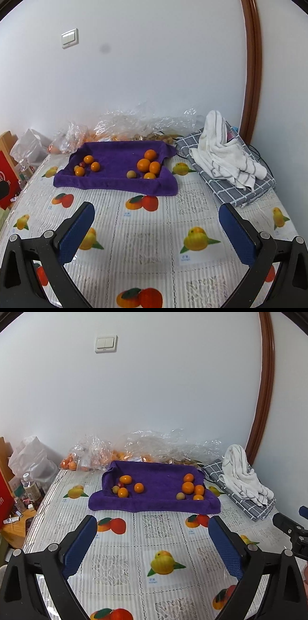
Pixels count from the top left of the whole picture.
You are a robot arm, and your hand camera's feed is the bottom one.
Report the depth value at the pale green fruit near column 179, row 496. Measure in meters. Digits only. 0.438
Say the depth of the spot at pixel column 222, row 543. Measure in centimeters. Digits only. 8.4
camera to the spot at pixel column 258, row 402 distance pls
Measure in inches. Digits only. 23.3
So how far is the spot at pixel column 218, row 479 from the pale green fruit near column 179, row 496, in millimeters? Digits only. 195
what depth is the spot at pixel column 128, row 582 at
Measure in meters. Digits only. 0.217
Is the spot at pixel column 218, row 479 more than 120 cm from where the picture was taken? no
